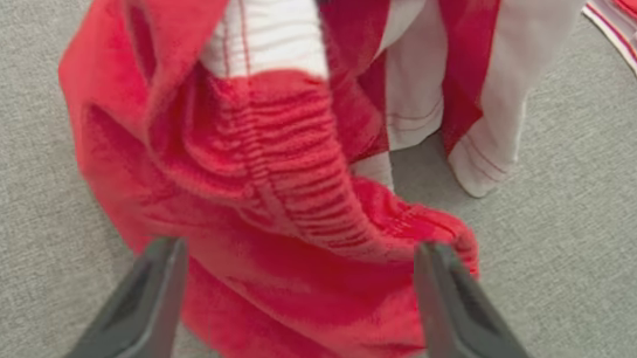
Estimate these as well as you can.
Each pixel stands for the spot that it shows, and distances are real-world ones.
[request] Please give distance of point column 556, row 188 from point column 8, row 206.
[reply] It comes to 223mm.
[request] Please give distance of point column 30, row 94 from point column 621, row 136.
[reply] It comes to 269mm.
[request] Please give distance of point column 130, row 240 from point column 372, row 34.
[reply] It comes to 94mm.
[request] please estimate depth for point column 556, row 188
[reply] Depth: 257mm.
